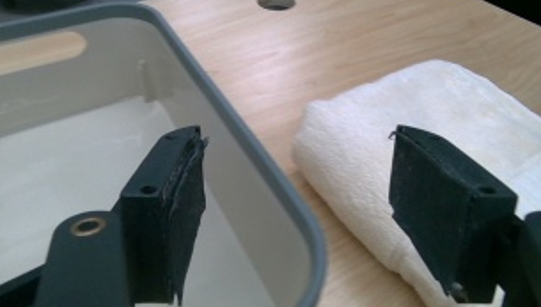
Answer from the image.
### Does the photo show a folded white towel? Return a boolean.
true

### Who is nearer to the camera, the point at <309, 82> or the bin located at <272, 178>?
the bin located at <272, 178>

